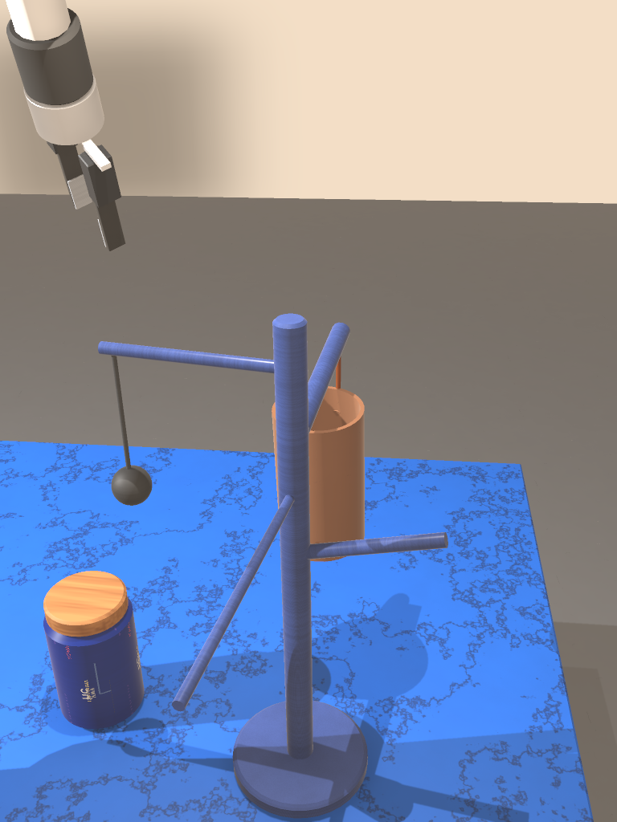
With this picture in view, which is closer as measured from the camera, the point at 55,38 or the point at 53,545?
the point at 55,38

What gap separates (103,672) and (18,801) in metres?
0.107

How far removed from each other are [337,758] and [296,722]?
50 mm

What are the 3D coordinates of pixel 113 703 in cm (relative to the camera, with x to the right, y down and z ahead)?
(-15.2, 22.9, 67.8)

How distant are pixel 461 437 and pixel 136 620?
170.9 cm

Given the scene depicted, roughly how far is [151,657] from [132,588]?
0.322 ft

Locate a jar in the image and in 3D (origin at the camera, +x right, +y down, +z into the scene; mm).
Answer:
[93,649], at (-160, 178, 646)

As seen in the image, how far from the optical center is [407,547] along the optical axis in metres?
0.535

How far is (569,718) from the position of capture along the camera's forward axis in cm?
69.6

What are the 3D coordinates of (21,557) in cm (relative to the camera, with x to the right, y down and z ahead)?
(-29.3, 15.0, 88.6)

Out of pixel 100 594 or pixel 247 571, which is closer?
pixel 247 571

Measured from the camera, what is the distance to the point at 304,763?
643 mm

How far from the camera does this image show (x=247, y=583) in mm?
459

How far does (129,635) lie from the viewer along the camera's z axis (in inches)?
26.35

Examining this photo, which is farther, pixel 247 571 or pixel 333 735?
pixel 333 735

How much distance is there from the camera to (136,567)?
869 mm

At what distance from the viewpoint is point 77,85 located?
676 millimetres

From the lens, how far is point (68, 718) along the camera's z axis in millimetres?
688
